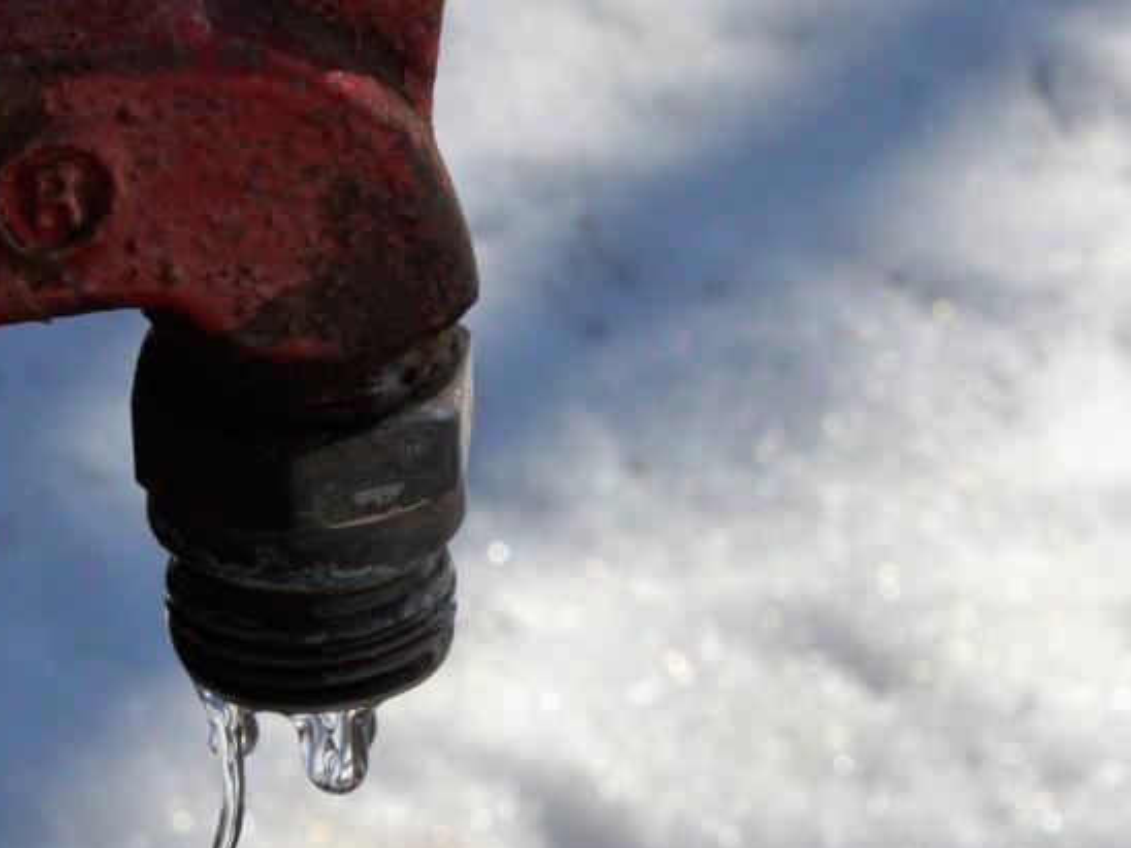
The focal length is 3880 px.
I'd like the distance from the camera to the black metal nozzle. I need it in meters.
0.383 meters.

Is the trickle of water at (x=228, y=824) set back farther from the camera than the registered trademark symbol? Answer yes or no.
Yes.

What distance separates the trickle of water at (x=228, y=824) from the black metal nozzle at (x=304, y=516)? I need it in meters.
0.102 meters.

Assess if the surface at (x=1088, y=667) is at a larger distance from the camera than the surface at (x=417, y=584). Answer yes or no.
Yes.

What's the camera depth reading for the surface at (x=696, y=820)? I need it in meters.
0.605 meters.

The surface at (x=236, y=440) is how far from the camera? I need it in meters.
0.381 meters.

